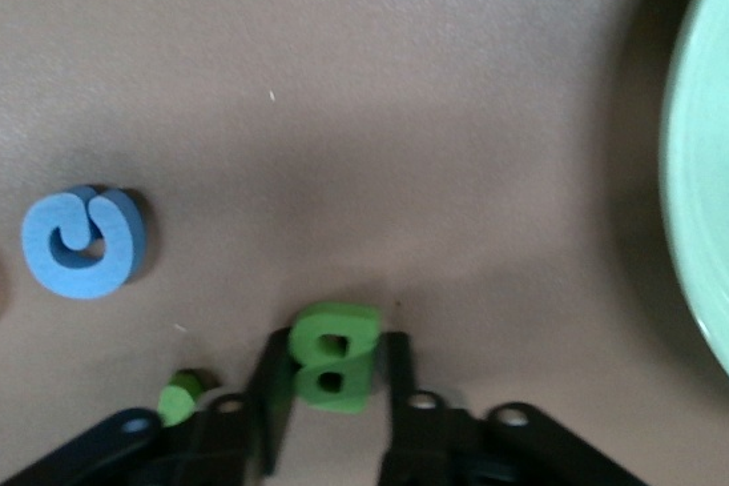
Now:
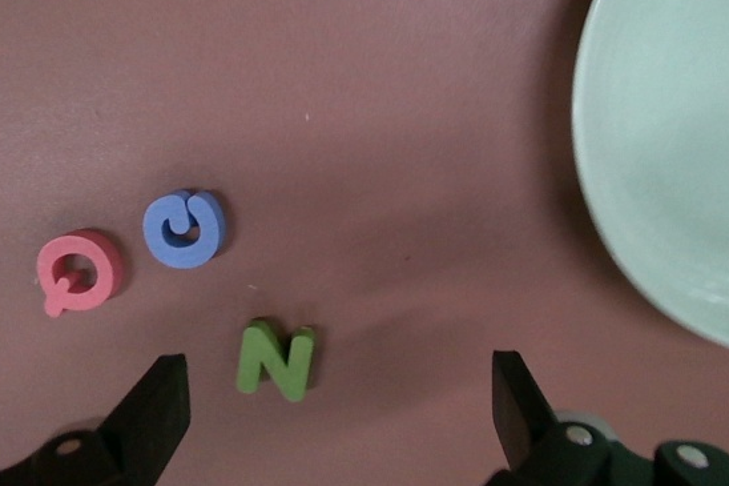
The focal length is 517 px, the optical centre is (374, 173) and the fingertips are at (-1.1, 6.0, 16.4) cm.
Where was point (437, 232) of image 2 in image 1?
[443, 271]
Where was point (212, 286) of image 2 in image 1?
[121, 325]
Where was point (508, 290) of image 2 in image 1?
[535, 361]
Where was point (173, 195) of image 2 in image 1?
[69, 193]
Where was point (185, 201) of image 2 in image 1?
[85, 204]
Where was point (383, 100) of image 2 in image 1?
[383, 80]
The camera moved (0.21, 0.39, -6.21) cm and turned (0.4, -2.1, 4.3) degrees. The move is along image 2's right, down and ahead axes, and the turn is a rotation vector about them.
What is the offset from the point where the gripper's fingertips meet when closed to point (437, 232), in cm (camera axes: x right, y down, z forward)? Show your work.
Match in image 1: (443, 271)
Lens distortion: small
Corrected for the turn = (443, 271) rotated by (-0.4, 2.1, -4.3) degrees = (470, 269)
Disparity in y = 269 - 232 = 37 px
Pixels from centre = 269 - 173 = 96 px
Depth = (focal length * move down - pixels from centre * move ahead) / disparity = (517 * 0.39 - 96 * (-6.21)) / 37 = (201.63 - (-596.16)) / 37 = 797.79 / 37 = 21.6 cm
Right of the camera = (x - centre x) * depth / focal length = (437 - 374) * 21.6 / 517 = 2.6 cm
Down from the camera = (y - centre y) * depth / focal length = (232 - 173) * 21.6 / 517 = 2.5 cm
From the fingertips = (right, down, depth) - fingertips = (2.6, 2.5, 21.6) - (-1.1, 6.0, 16.4) = (3.7, -3.5, 5.2) cm
Between the fingers? no
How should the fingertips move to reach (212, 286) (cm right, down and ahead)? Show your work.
Match in image 1: (121, 325)
Lens distortion: small
Corrected for the turn = (121, 325) rotated by (-0.4, 2.1, -4.3) degrees = (156, 344)
Disparity in y = 344 - 286 = 58 px
Pixels from centre = 344 - 173 = 171 px
Depth = (focal length * move down - pixels from centre * move ahead) / disparity = (517 * 0.39 - 171 * (-6.21)) / 58 = (201.63 - (-1061.91)) / 58 = 1263.54 / 58 = 21.8 cm
Right of the camera = (x - centre x) * depth / focal length = (212 - 374) * 21.8 / 517 = -6.8 cm
Down from the camera = (y - centre y) * depth / focal length = (286 - 173) * 21.8 / 517 = 4.8 cm
From the fingertips = (right, down, depth) - fingertips = (-6.8, 4.8, 21.8) - (-1.1, 6.0, 16.4) = (-5.7, -1.2, 5.4) cm
Between the fingers? no
